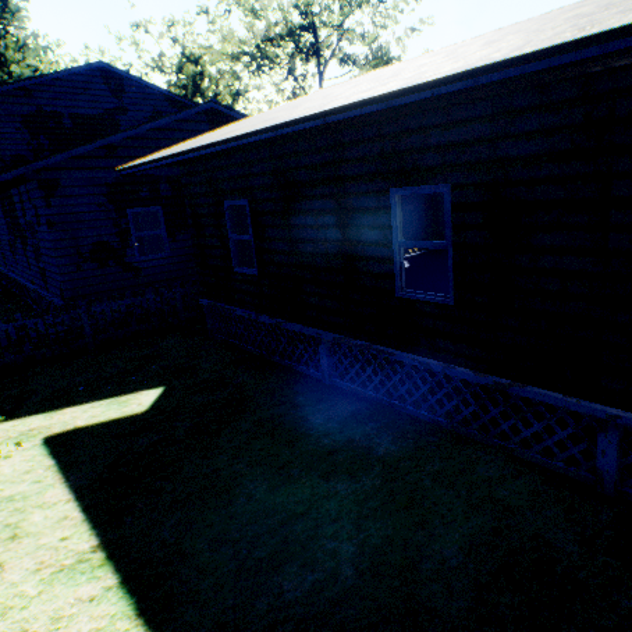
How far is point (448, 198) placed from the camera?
216 inches

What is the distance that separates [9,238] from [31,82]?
6719mm

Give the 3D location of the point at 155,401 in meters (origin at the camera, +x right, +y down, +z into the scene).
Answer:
(-2.99, 1.60, 8.87)

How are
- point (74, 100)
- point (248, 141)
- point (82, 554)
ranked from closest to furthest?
point (82, 554) → point (248, 141) → point (74, 100)

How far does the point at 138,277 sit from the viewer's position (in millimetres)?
14582

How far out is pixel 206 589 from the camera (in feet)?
14.7

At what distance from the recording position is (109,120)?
2243cm

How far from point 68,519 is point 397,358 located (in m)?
4.69

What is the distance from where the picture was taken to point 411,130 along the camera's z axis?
5714mm

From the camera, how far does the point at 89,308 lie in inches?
495

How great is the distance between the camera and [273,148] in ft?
26.9

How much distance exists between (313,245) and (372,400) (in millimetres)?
2923

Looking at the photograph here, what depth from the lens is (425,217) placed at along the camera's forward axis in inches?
684

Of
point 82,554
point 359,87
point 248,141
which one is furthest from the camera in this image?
point 359,87

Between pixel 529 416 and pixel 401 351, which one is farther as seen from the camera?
pixel 401 351

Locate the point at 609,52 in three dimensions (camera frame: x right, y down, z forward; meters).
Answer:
(2.03, -1.83, 2.83)

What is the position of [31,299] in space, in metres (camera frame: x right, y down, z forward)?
(-11.59, -0.70, 19.74)

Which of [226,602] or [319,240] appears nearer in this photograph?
[226,602]

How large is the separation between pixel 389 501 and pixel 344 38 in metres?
40.1

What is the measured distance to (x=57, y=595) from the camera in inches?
186

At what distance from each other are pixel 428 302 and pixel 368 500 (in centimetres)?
272

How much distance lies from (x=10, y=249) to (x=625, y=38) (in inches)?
912
